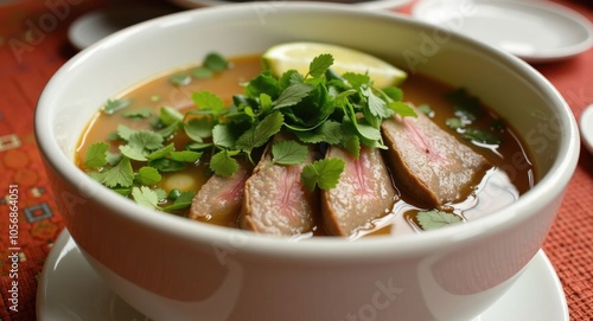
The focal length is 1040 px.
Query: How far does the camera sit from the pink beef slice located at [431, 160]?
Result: Close to 36.0 cm.
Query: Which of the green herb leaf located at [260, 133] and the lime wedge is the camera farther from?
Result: The lime wedge, by depth.
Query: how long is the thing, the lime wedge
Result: 6.0 cm end to end.
